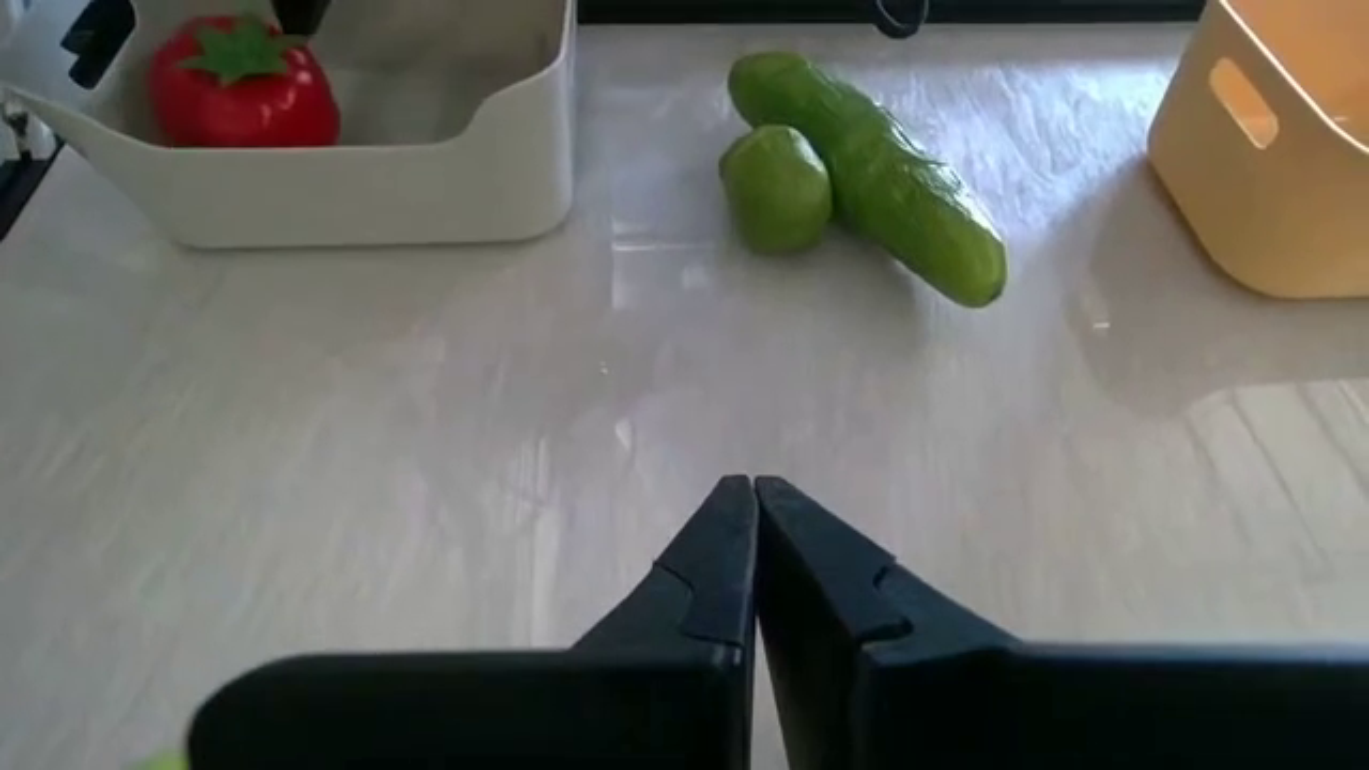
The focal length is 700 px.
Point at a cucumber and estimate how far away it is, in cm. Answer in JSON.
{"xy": [905, 204], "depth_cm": 27.8}
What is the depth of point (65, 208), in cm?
31.6
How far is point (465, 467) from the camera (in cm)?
25.2
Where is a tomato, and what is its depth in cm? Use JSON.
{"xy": [240, 86], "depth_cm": 27.2}
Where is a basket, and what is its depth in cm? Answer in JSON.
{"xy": [1263, 120], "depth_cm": 27.8}
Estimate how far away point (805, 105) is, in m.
0.304
